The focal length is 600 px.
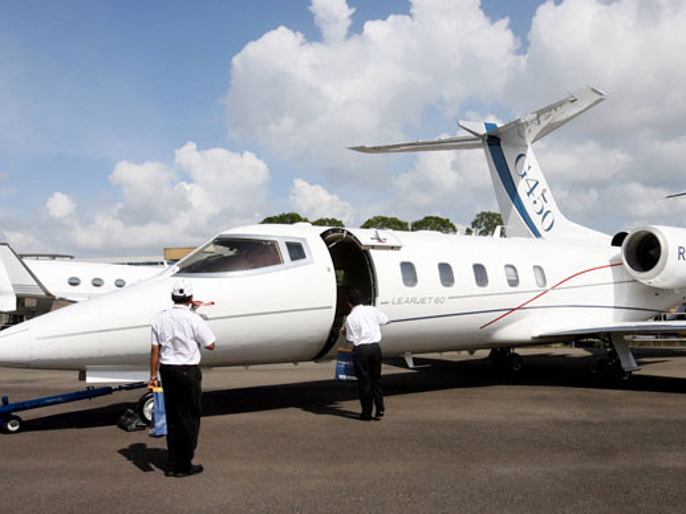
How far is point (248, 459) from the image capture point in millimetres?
5926

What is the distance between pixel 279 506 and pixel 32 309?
23.1 m

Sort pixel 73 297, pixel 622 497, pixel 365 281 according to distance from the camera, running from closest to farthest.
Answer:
pixel 622 497
pixel 365 281
pixel 73 297

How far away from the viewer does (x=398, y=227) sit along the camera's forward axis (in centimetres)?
5609

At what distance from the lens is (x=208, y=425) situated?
754 cm

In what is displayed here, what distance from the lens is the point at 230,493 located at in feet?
16.0

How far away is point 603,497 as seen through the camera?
15.1 ft

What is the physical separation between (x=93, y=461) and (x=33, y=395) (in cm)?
546

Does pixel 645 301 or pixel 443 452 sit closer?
pixel 443 452

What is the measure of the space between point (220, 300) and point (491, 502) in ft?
13.3

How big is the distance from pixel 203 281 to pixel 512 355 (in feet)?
26.7

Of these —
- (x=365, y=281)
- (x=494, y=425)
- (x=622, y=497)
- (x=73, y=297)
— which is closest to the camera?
(x=622, y=497)

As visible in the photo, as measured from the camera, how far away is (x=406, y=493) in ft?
15.7

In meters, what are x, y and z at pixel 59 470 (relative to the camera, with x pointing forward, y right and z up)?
(5.62, -2.59, -1.96)

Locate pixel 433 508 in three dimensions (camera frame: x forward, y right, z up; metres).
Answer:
(4.43, 0.67, -1.87)

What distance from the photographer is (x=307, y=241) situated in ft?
27.6

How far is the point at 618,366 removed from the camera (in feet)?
35.9

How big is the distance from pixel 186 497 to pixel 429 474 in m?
2.05

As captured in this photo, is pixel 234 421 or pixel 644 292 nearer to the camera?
pixel 234 421

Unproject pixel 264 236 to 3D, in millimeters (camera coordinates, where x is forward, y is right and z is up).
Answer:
(8185, -1052, 278)

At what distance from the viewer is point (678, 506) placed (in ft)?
14.3

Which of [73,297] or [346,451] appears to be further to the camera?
[73,297]

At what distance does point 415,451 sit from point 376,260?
343cm
